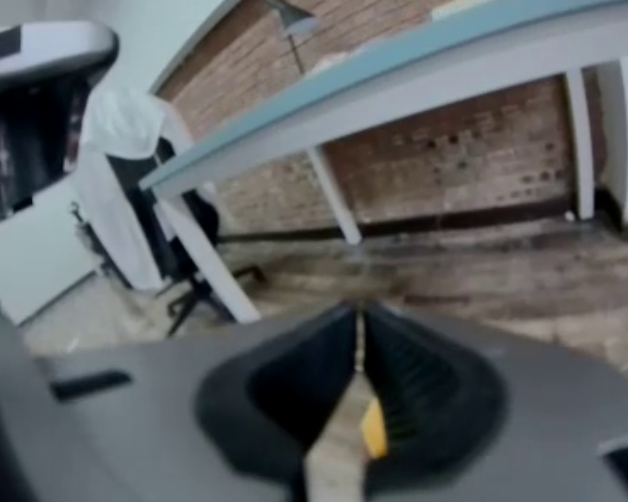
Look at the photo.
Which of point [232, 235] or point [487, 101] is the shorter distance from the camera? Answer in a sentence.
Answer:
It's point [487, 101].
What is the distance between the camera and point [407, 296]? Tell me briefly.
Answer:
About 92.6 cm.
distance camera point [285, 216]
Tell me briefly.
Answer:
Somewhere near 169.0 cm.
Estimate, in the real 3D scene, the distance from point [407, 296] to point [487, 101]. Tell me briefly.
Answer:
77.8 cm
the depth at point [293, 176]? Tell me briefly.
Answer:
Approximately 141.7 cm.
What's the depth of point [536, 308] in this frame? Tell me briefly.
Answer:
Around 59.7 cm.
